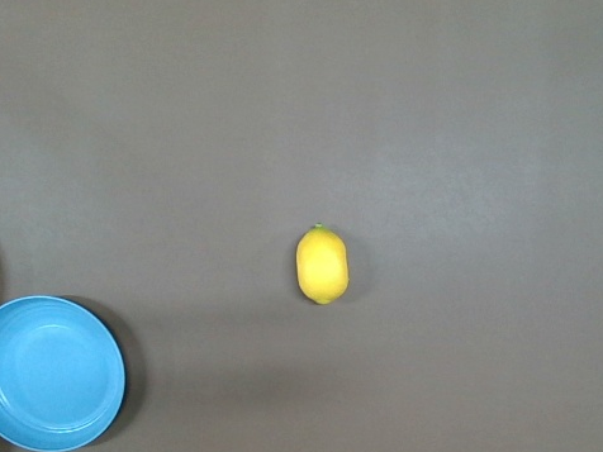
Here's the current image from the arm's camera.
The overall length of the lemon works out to 0.092 m.
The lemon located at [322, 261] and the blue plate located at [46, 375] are 0.388 m apart.
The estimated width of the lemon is 0.057 m.
